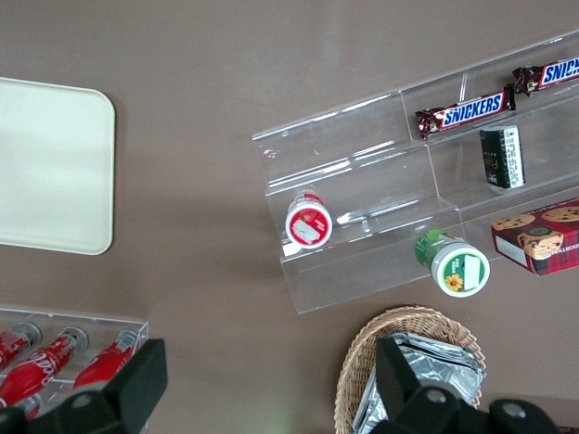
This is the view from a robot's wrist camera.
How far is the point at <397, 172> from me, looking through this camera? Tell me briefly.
56.2 cm.
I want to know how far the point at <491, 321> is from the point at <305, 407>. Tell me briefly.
Estimated: 34.8 cm.
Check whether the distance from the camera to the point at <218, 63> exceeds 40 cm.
Yes
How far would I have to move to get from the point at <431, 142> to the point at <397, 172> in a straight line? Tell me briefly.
Approximately 6.5 cm.
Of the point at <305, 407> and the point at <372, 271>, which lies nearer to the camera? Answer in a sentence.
The point at <372, 271> is nearer.
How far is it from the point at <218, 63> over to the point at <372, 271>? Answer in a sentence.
I get 36.9 cm.
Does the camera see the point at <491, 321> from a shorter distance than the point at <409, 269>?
No
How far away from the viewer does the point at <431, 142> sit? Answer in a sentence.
I'd say 54.1 cm.
